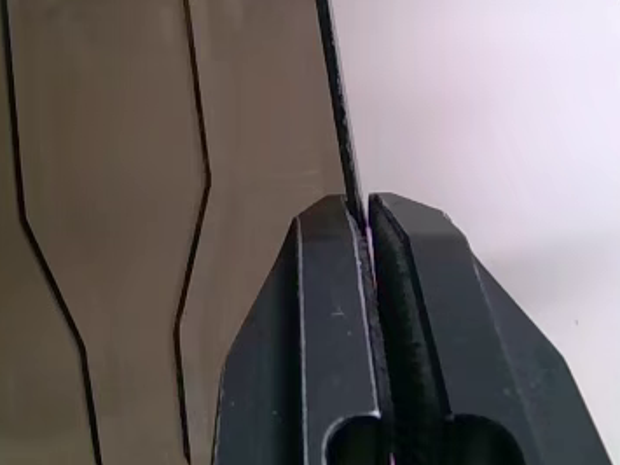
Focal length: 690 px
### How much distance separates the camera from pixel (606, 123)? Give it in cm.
approximately 22.1 centimetres

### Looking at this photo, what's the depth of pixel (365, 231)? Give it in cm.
approximately 9.0 centimetres

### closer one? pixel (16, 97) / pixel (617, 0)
pixel (16, 97)

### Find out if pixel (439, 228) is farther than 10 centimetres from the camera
nope

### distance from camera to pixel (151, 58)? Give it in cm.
approximately 13.6 centimetres

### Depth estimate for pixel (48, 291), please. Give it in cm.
approximately 13.4 centimetres

